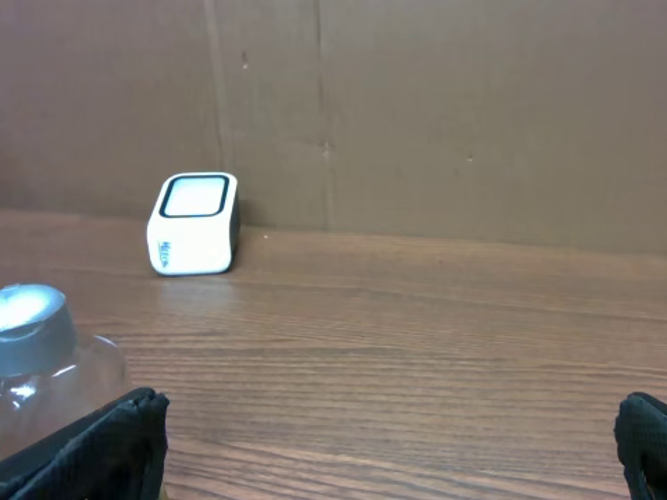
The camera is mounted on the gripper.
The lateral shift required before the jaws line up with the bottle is 13.9 cm to the left.
